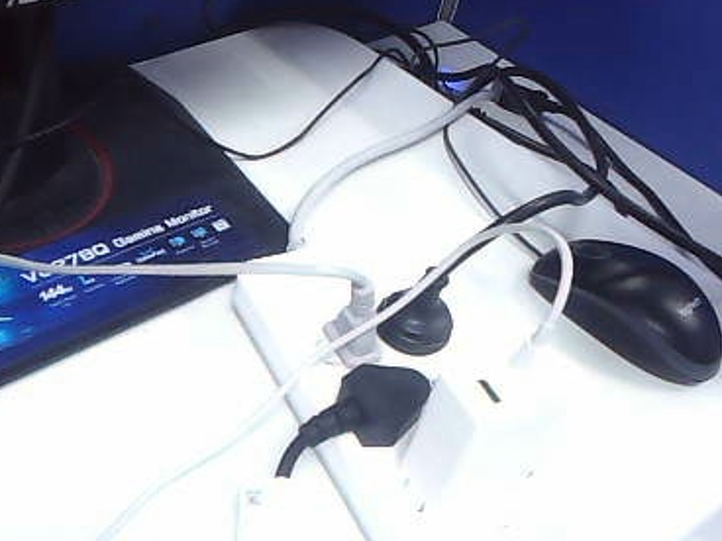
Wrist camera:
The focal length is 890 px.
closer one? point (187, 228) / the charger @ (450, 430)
The charger @ (450, 430).
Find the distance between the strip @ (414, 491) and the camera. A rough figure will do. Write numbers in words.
Three hundred seventy millimetres.
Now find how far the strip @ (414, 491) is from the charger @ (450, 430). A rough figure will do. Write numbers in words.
Thirty-two millimetres.
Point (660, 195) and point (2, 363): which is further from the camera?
Point (660, 195).
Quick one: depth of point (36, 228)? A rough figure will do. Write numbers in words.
Four hundred sixty-three millimetres.
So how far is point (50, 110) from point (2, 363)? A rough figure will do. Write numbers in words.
One hundred thirty-six millimetres.
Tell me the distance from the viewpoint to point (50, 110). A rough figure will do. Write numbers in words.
Four hundred fifty-six millimetres.
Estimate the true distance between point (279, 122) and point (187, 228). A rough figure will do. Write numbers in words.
One hundred forty-five millimetres.
